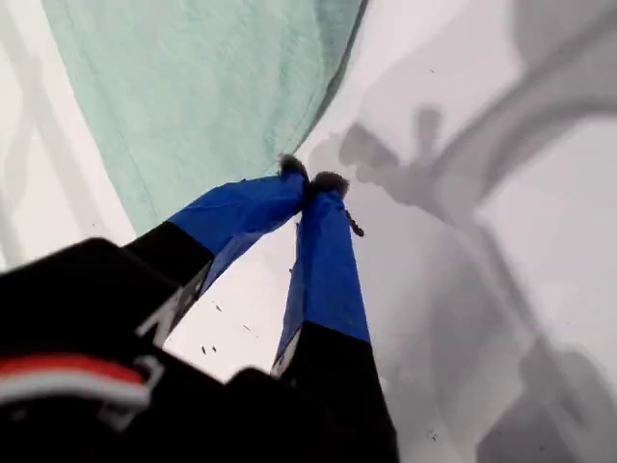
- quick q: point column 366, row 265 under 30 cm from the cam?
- Yep
